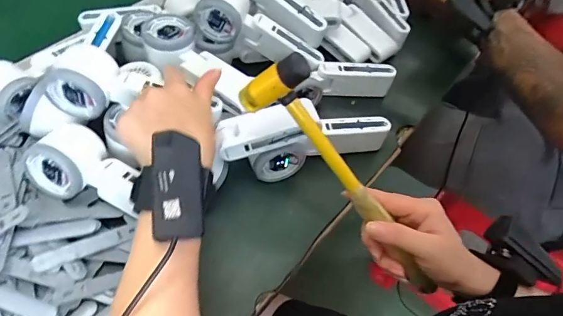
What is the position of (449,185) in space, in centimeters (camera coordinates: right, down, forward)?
(27.4, 4.5, 65.3)

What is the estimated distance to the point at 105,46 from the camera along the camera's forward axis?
1.557 feet

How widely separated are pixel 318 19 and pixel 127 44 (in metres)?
0.244

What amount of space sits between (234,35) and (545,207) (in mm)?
563

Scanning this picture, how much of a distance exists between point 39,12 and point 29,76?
1360 mm

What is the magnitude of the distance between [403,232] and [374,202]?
0.036 metres

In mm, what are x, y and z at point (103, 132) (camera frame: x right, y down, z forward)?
(-182, -26, 411)

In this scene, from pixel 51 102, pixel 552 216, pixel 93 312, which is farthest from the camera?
pixel 552 216

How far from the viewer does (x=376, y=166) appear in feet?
1.602

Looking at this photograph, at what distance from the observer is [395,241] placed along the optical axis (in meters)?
0.352

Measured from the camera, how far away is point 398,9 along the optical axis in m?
0.605

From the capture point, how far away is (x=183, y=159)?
268 mm

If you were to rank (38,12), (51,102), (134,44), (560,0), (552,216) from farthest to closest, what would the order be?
(38,12), (560,0), (552,216), (134,44), (51,102)

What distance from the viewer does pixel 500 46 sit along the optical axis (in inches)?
20.78

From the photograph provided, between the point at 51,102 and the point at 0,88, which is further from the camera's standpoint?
the point at 0,88

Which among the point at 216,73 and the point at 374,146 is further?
the point at 374,146

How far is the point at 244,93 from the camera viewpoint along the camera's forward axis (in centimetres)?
33.0

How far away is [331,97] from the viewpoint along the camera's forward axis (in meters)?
0.534

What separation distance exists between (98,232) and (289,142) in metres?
0.200

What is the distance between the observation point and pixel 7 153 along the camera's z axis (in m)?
0.414

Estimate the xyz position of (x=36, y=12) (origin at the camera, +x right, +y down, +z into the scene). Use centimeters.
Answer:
(-95.2, -56.4, 155.4)

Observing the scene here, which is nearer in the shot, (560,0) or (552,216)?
(552,216)

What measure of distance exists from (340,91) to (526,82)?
237mm
